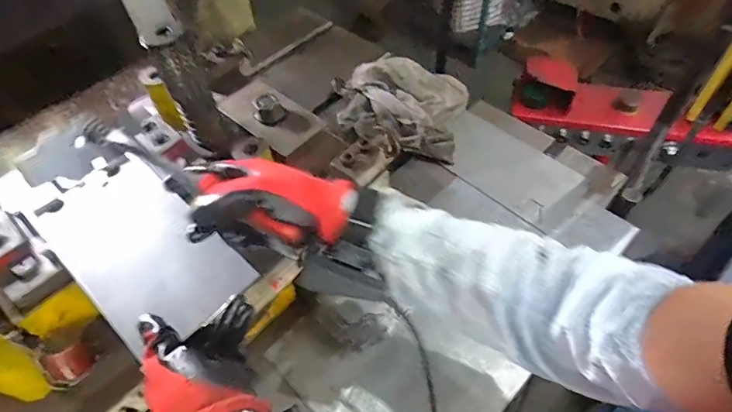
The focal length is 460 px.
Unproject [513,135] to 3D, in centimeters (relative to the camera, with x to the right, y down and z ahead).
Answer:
(26.3, -12.6, 81.7)

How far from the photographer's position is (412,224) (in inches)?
14.44

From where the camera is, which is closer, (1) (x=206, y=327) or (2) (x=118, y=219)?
(1) (x=206, y=327)

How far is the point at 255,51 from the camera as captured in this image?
42.72 inches

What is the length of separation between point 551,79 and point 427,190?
62.6cm

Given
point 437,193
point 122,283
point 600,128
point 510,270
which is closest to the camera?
point 510,270

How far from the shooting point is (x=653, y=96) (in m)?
1.206

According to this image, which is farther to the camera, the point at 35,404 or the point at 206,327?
the point at 35,404

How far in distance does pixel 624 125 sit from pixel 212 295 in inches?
44.48

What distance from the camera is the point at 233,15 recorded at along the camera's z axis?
98.7 cm

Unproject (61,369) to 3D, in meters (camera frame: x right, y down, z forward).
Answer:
(-0.291, 0.157, 0.438)

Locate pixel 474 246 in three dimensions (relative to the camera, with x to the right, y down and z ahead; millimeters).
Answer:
(84, 31, 353)

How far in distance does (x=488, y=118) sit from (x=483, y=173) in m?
0.136

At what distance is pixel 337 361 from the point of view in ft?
1.921

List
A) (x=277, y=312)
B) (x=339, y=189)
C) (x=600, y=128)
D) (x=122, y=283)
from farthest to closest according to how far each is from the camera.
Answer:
1. (x=600, y=128)
2. (x=277, y=312)
3. (x=122, y=283)
4. (x=339, y=189)

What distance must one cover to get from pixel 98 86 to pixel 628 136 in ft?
4.810

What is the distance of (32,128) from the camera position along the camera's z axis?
1.238m

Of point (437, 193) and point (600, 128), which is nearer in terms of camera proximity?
point (437, 193)

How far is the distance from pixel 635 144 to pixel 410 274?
1089 mm

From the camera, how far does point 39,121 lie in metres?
1.253

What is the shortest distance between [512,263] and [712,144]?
1100 millimetres

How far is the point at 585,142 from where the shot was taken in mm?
1235

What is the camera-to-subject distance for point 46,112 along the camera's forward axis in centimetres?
128.3
